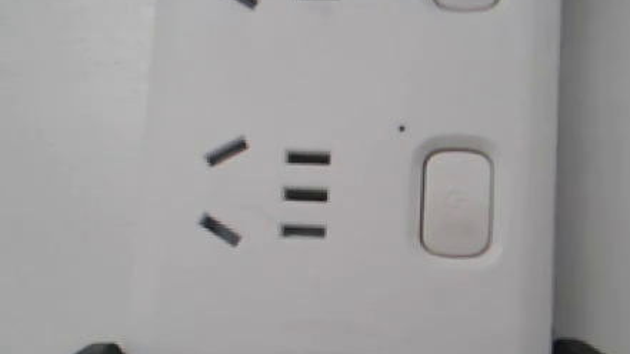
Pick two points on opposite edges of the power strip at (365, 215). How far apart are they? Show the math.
True size ≈ 6.8 cm
Edge pixels: (143, 209), (551, 221)
Size in the image = √((551 - 143)² + (221 - 209)²) = 408 px
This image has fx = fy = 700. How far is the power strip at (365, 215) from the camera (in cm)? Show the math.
Distance from the camera = focal length · true size / size in the image = 700 · 6.8 / 408 = 11.7 cm
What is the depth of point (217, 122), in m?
0.12
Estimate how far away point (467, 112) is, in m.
0.12
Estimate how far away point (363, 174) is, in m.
0.12
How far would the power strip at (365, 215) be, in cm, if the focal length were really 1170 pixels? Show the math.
Distance from the camera = focal length · true size / size in the image = 1170 · 6.8 / 408 = 19.5 cm
